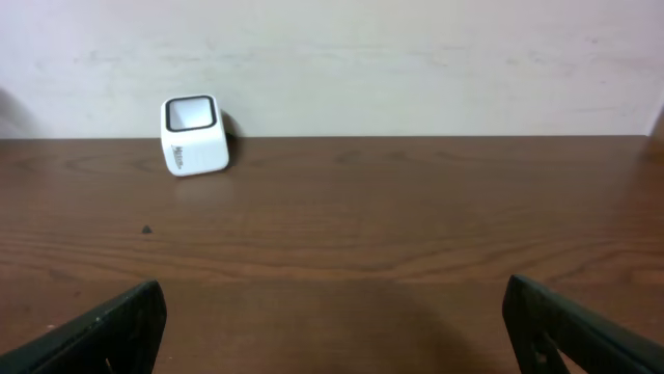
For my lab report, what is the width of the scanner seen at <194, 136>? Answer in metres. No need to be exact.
0.08 m.
